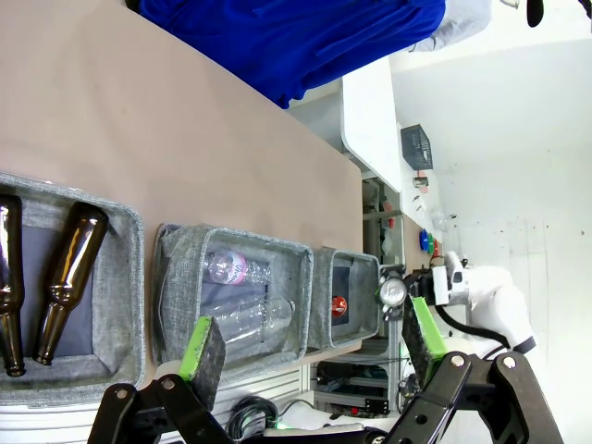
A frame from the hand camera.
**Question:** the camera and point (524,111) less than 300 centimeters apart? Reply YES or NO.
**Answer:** YES

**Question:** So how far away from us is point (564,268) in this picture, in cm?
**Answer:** 241.4

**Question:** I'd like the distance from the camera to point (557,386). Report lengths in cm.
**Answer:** 222.3

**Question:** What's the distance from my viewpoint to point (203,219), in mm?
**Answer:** 550

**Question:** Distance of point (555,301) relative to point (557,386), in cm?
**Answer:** 84.7

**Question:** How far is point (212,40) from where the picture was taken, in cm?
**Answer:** 70.2

